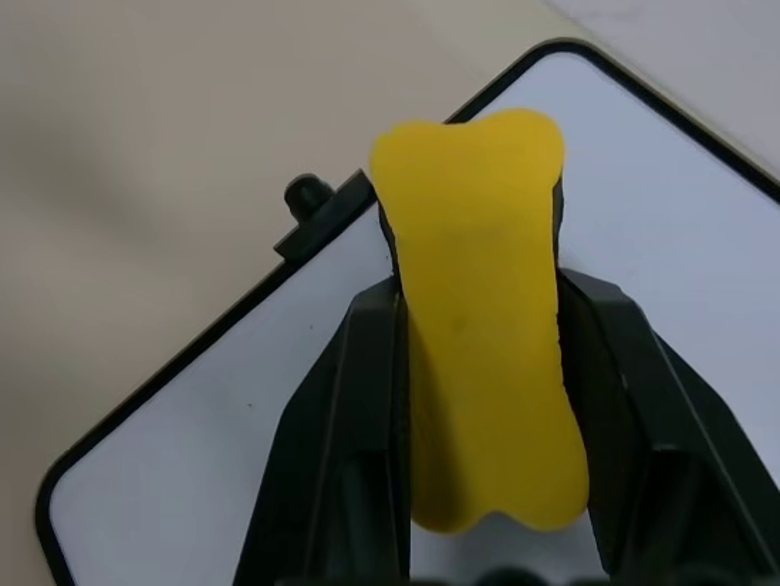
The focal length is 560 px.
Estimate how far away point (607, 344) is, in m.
0.07
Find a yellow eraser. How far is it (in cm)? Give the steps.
Pixel: (463, 188)
Endpoints: (464, 124), (493, 510)
Size in pixels = √((493 − 464)² + (510 − 124)²) = 387 px
Actual size ≈ 6.0 cm
Distance from the camera = focal length × actual size / size in pixels = 560 × 6.0 / 387 = 8.7 cm
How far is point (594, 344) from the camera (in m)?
0.08
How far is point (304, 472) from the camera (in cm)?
6.1
